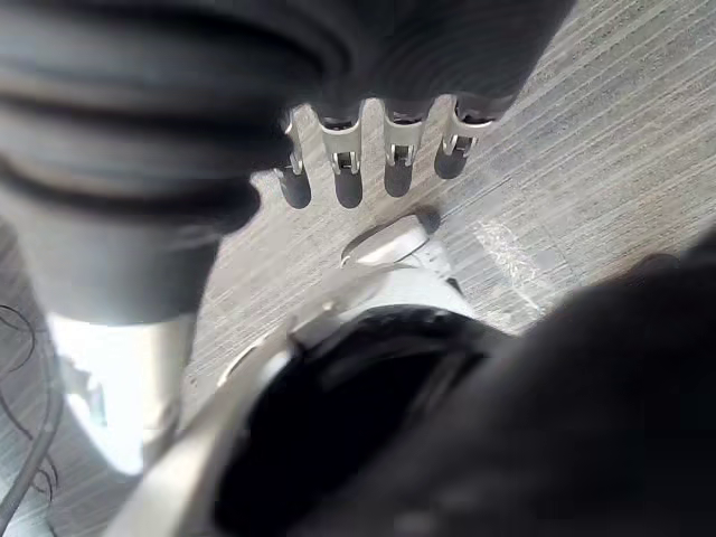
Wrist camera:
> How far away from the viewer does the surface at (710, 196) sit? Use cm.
52.4 cm
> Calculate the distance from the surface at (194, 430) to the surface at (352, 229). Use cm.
59.9 cm
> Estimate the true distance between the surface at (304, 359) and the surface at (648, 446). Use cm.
10.7 cm
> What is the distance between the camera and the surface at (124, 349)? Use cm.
5.4 cm
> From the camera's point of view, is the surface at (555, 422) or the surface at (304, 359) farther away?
the surface at (304, 359)
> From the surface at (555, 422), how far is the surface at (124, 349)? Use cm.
8.5 cm
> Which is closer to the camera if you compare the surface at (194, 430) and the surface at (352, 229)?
the surface at (194, 430)
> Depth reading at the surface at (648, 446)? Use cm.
6.3 cm
